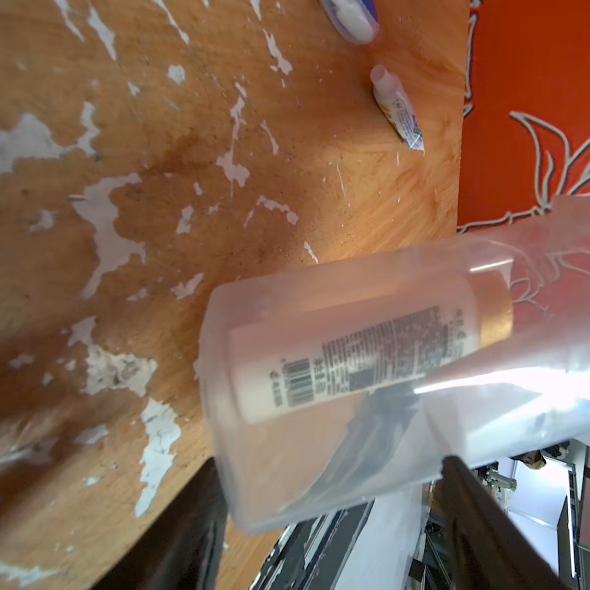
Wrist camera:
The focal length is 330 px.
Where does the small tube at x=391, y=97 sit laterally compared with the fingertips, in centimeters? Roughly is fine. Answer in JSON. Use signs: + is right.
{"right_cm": 4}
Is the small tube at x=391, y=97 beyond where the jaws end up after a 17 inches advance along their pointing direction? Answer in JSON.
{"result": false}
